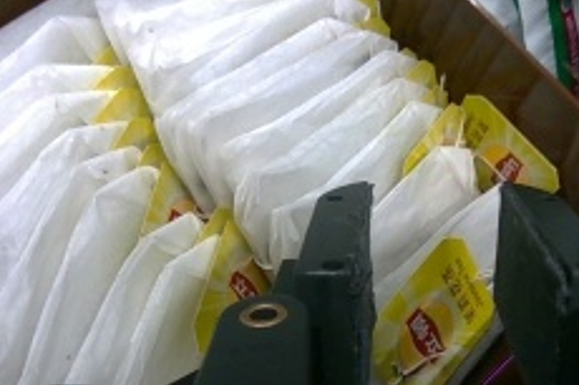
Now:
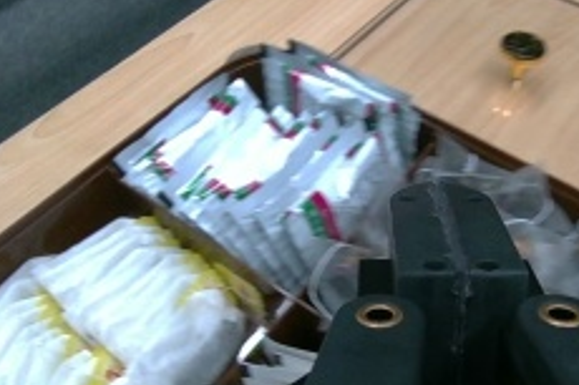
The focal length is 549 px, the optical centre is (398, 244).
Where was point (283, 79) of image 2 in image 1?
out of view
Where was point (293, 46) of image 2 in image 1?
out of view
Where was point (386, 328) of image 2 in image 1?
on the gripper
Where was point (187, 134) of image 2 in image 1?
out of view
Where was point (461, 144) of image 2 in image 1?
out of view
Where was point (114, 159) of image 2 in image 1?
out of view
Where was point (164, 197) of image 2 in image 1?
out of view
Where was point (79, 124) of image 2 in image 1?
out of view
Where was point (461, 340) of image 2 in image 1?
moved
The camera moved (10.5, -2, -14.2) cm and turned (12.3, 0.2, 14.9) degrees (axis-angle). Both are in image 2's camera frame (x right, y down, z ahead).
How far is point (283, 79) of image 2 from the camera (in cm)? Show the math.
Match in image 1: out of view, so can't triangulate
Depth ≈ 30.9 cm
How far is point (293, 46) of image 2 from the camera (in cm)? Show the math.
Match in image 1: out of view, so can't triangulate
Depth ≈ 31.4 cm
